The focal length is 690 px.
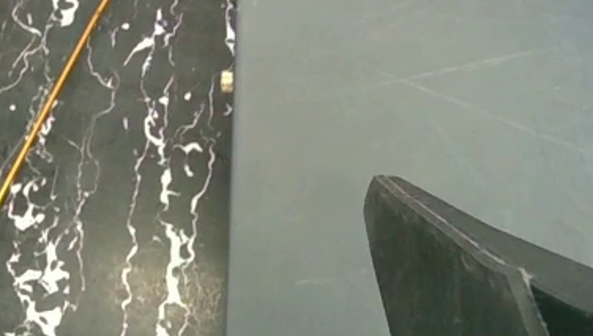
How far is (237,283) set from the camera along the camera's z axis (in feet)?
0.84

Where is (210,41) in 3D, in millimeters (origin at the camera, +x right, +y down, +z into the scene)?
(-79, -115, 613)

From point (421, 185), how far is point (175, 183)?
33.7 cm

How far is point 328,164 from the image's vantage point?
0.885 ft

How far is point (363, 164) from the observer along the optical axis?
0.27m

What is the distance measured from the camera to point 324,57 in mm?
282

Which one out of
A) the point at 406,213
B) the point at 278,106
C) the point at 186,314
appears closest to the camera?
the point at 406,213

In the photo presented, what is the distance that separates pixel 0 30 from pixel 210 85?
0.666 ft

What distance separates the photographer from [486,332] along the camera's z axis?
0.326 feet

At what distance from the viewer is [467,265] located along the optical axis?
104 millimetres

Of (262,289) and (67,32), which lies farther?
(67,32)

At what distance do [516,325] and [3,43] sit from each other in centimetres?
59.2

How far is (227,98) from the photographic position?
1.965 feet

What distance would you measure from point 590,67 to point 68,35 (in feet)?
1.50

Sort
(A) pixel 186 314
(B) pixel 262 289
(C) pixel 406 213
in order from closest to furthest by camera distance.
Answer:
(C) pixel 406 213 < (B) pixel 262 289 < (A) pixel 186 314

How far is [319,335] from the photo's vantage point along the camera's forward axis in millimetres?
252

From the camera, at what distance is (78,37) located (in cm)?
59.8

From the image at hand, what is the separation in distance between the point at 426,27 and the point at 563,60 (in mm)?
53

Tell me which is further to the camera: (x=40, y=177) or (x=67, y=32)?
(x=67, y=32)

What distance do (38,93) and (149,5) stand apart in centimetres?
13.1

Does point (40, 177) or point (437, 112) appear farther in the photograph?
point (40, 177)

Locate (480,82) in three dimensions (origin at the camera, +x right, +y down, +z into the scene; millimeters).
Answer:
(71, -34, 282)

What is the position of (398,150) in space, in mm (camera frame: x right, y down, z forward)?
(38, -7, 273)
